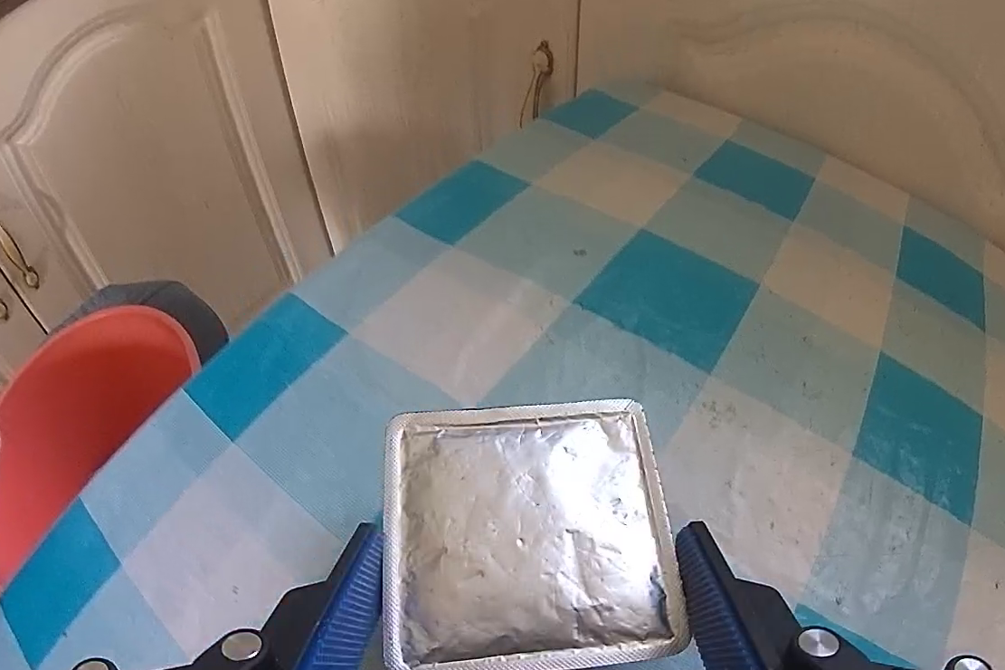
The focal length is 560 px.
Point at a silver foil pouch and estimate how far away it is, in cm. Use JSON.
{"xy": [526, 527], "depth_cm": 11.4}
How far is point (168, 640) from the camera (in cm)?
12.1
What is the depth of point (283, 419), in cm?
16.7
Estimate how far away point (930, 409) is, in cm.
17.5
